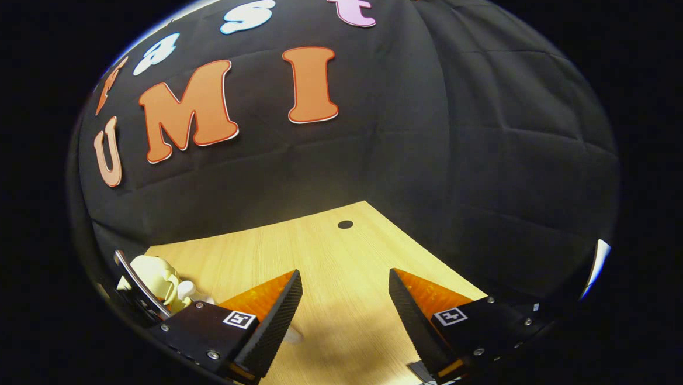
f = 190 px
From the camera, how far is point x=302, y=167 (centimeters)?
Estimated at 61.7 cm.
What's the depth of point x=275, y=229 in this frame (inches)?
I'd estimate 25.3 in.
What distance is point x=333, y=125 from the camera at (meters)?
Depth: 0.589 m.
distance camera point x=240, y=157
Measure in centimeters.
Somewhere near 51.4 cm.
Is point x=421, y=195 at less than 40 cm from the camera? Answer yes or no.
no
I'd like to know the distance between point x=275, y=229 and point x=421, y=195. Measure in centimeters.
It comes to 60.4 cm.
